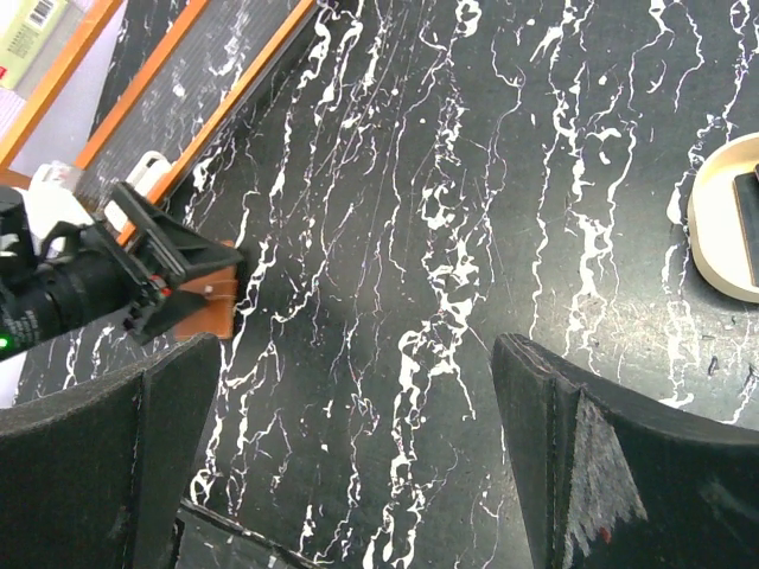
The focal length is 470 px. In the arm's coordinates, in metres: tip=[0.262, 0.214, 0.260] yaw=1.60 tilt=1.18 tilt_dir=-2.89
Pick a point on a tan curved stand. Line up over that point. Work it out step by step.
Tan curved stand: at (720, 257)
Going straight down, the gripper lands at: (513, 378)
Gap right in the image ~ 0.143 m
Gap up in the image ~ 0.072 m
Image right, in the arm's axes = (cos(yaw), sin(yaw)) = (cos(1.60), sin(1.60)) = (-0.029, 1.000)
Image up, in the arm's axes = (-sin(yaw), cos(yaw)) = (-1.000, -0.029)
Move = gap right * image right + gap up * image up = 0.143 * (-0.029, 1.000) + 0.072 * (-1.000, -0.029) = (-0.076, 0.141) m
Target = tip + move = (0.262, 0.214) + (-0.076, 0.141) = (0.186, 0.355) m
Distance to move = sqrt((-0.076)**2 + 0.141**2) = 0.160 m
Lined up before moving (within 0.02 m)? 0.160 >= 0.02, so no
